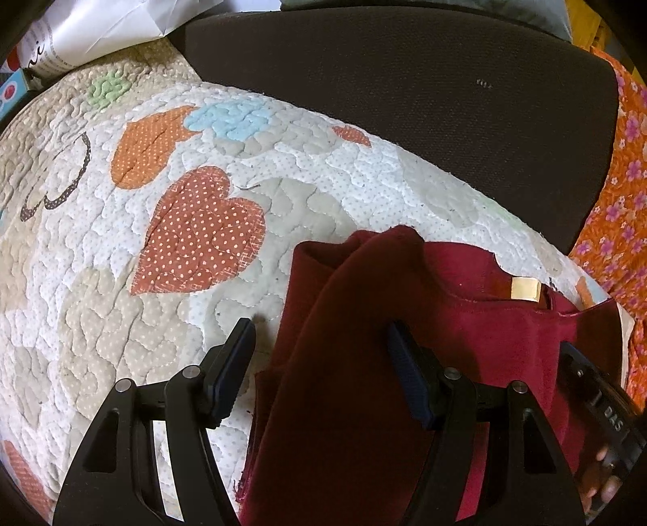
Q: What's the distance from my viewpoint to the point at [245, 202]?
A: Its depth is about 0.152 meters.
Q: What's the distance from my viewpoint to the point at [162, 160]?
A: Its depth is about 0.155 meters.
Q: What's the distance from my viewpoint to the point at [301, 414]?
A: Its depth is about 0.086 meters.
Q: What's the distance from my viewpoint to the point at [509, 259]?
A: Its depth is about 0.173 meters.
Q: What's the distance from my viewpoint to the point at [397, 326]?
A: Its depth is about 0.104 meters.
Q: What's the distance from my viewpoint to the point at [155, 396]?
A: Its depth is about 0.063 meters.
